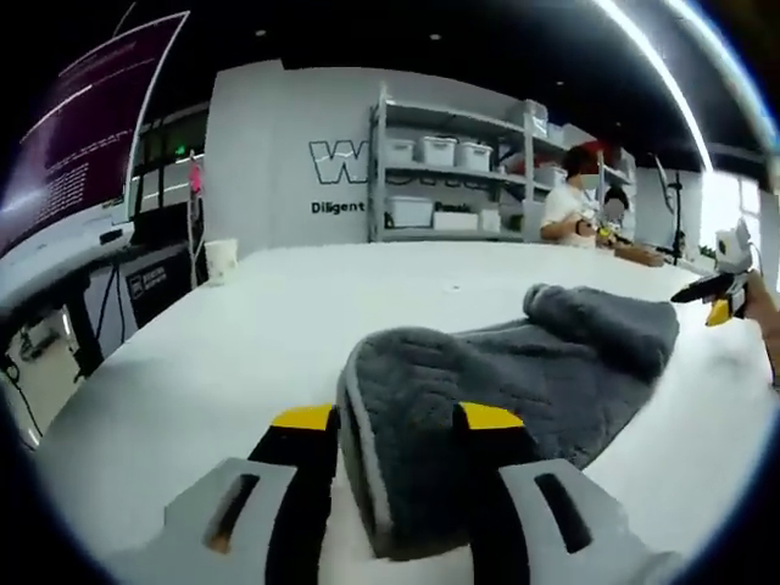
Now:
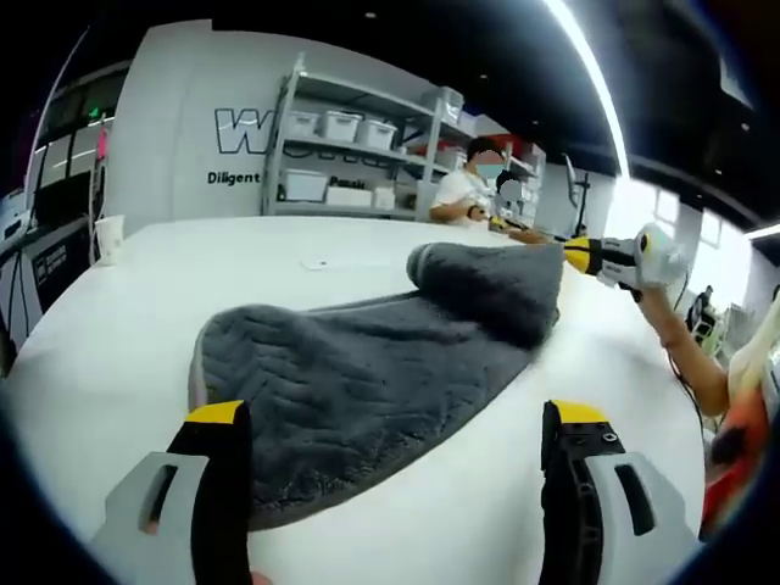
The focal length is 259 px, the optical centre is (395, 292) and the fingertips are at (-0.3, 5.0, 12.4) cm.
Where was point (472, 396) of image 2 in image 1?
[623, 414]
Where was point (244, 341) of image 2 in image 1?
[402, 364]
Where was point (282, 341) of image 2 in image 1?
[444, 364]
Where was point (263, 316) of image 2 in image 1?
[422, 339]
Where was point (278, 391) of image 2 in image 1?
[448, 413]
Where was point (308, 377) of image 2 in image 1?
[478, 398]
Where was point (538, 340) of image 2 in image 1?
[657, 373]
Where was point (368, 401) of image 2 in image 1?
[539, 419]
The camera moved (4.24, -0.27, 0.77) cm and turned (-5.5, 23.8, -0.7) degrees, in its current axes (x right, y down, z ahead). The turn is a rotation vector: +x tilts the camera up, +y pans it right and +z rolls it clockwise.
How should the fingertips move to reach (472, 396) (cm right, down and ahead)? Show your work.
Same point in image 1: (623, 414)
Lens distortion: too large to triangulate
Depth ≈ 16.7 cm
Right of the camera ≈ 5.5 cm
Down from the camera ≈ 7.4 cm
Offset = (right, down, depth) − fingertips = (5.5, 7.4, 16.7) − (-0.3, 5.0, 12.4) = (5.8, 2.4, 4.3) cm
Between the fingers? no
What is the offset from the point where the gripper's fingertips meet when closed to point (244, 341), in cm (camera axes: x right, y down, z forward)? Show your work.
Same point in image 1: (402, 364)
Lens distortion: too large to triangulate
Depth ≈ 16.8 cm
Right of the camera ≈ -11.3 cm
Down from the camera ≈ 3.7 cm
Offset = (right, down, depth) − fingertips = (-11.3, 3.7, 16.8) − (-0.3, 5.0, 12.4) = (-11.0, -1.3, 4.4) cm
Between the fingers? no
